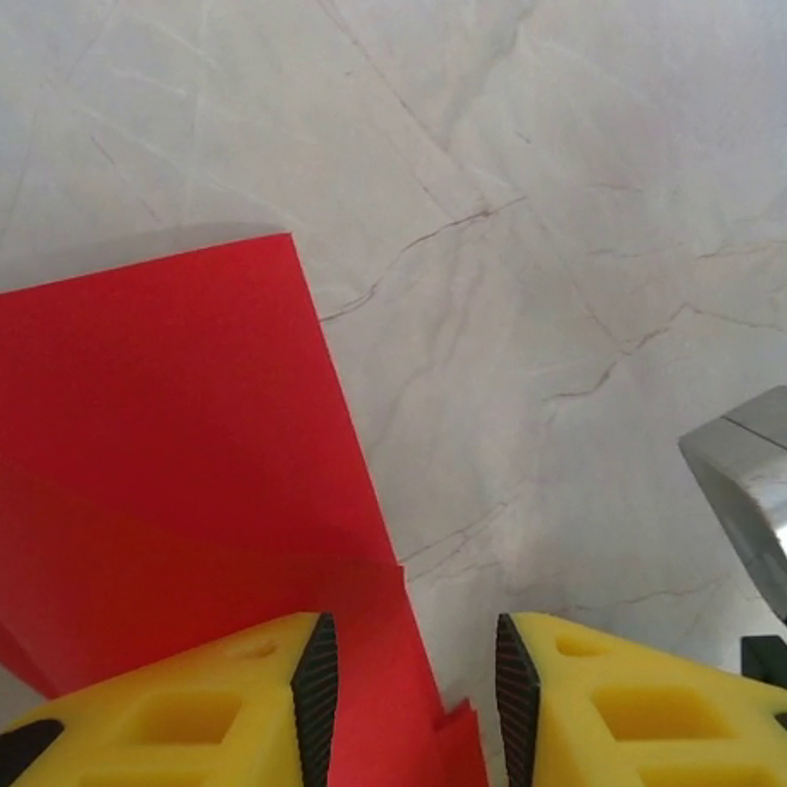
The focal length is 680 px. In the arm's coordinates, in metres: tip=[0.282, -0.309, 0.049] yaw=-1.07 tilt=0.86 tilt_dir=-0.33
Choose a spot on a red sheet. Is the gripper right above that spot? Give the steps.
Red sheet: at (120, 477)
Spot straight below the gripper: (308, 611)
Error right in the image ≈ -0.032 m
Error up in the image ≈ 0.023 m
Image right, in the arm's axes = (cos(yaw), sin(yaw)) = (cos(-1.07), sin(-1.07)) = (0.480, -0.877)
Image up, in the arm's axes = (-sin(yaw), cos(yaw)) = (0.877, 0.480)
Move = error right · image right + error up · image up = -0.032 · (0.480, -0.877) + 0.023 · (0.877, 0.480) = (0.005, 0.039) m
Goal = tip + move = (0.282, -0.309) + (0.005, 0.039) = (0.287, -0.270) m
Distance to move = √(0.005² + 0.039²) = 0.039 m
Lined up (within 0.02 m)? 0.039 ≥ 0.02, so no
